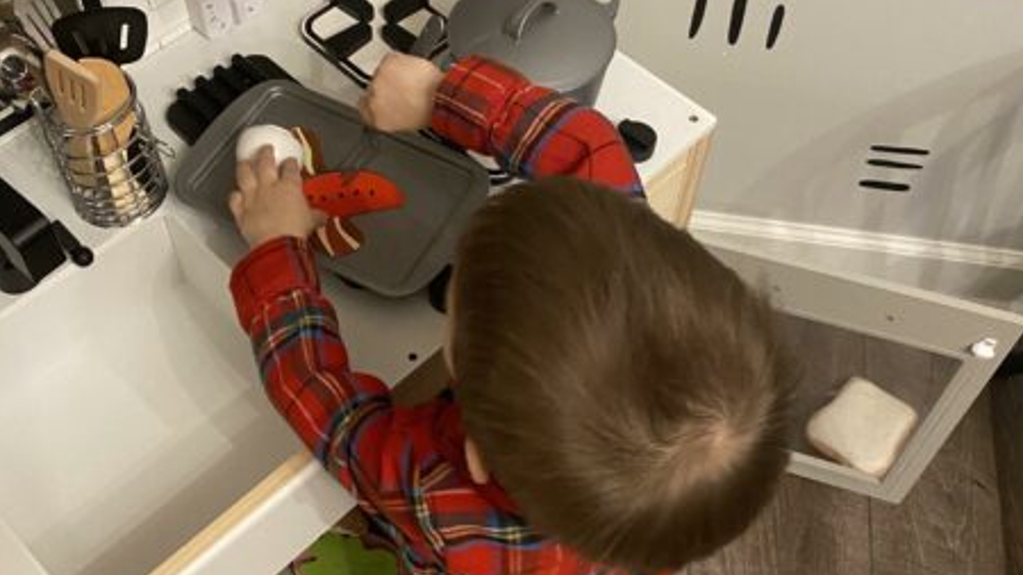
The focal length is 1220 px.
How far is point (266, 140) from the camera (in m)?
1.092
